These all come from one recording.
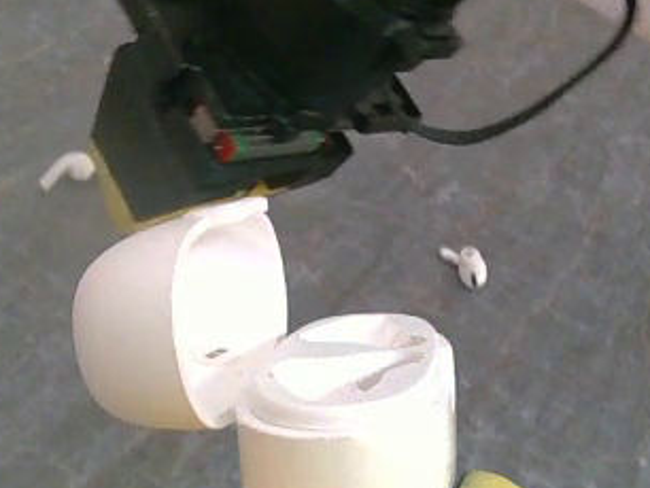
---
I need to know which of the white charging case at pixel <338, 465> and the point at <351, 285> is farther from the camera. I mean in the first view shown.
the point at <351, 285>

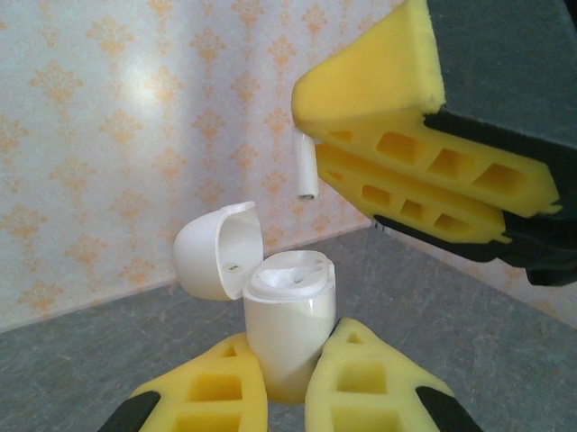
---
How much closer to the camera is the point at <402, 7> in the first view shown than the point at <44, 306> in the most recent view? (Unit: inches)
13.0 inches

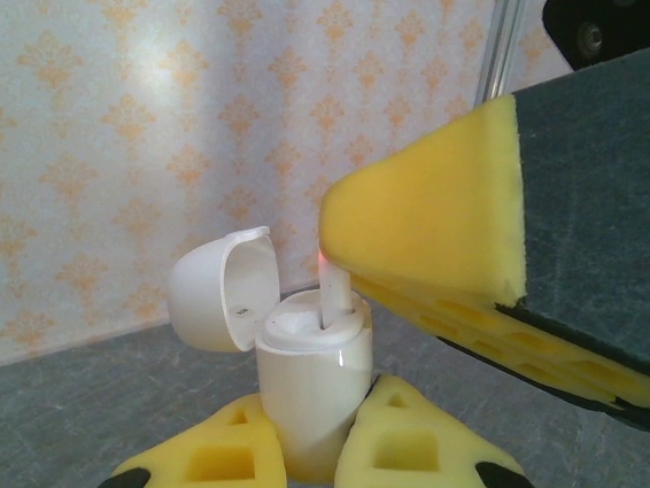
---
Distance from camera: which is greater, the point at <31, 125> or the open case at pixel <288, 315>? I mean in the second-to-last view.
the point at <31, 125>

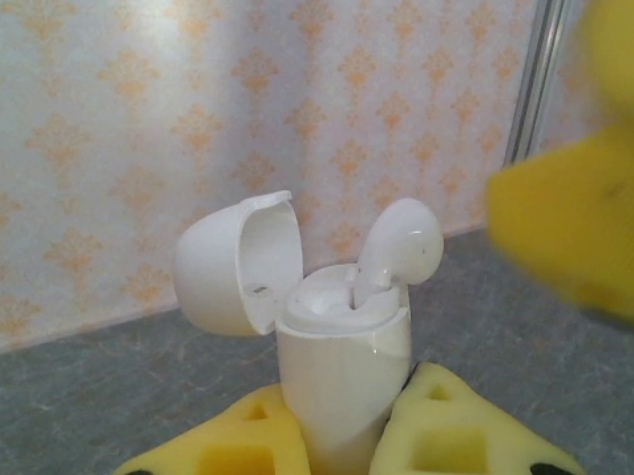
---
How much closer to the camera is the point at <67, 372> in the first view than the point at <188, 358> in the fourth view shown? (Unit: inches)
8.3 inches

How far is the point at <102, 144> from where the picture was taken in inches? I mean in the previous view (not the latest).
approx. 20.3 inches

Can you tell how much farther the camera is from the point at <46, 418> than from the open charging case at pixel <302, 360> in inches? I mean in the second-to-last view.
approx. 15.5 inches

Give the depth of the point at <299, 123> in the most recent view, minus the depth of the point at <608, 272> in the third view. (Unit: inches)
23.6 inches

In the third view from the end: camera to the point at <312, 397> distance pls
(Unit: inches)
approx. 2.3 inches

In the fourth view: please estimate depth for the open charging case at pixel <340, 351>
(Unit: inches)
approx. 3.0 inches

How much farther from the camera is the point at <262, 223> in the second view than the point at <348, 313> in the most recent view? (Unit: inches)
26.4 inches

